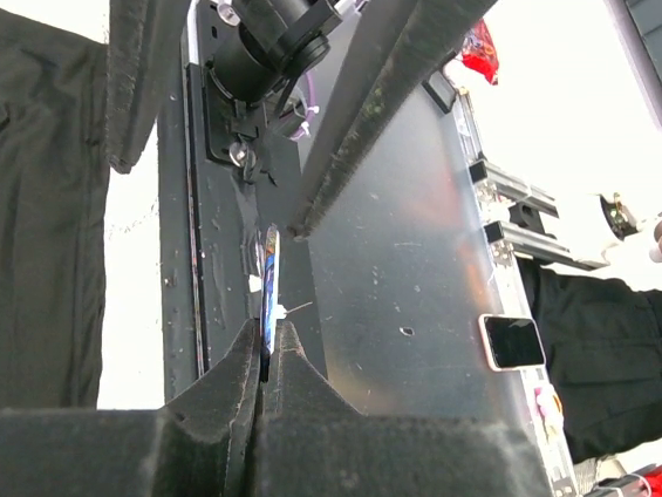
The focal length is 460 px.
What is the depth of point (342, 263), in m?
0.500
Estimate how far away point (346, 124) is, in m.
0.090
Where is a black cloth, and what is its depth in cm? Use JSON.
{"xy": [600, 328], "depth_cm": 87.6}
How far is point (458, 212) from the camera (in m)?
0.697
